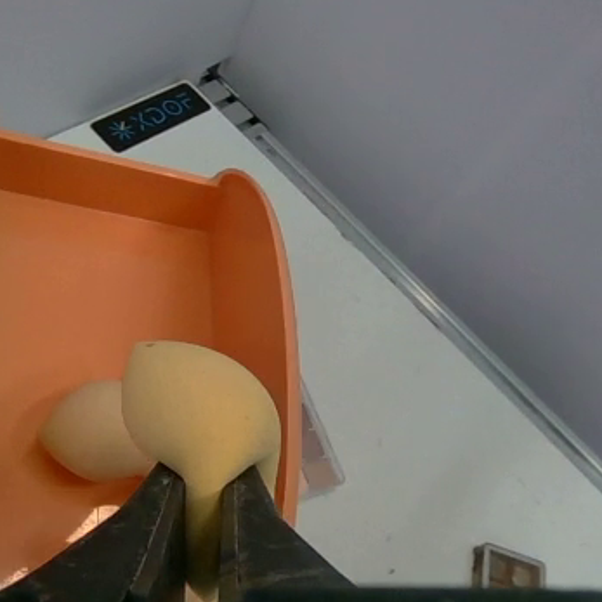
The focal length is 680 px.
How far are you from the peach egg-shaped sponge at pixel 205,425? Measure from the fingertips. 1.6 cm
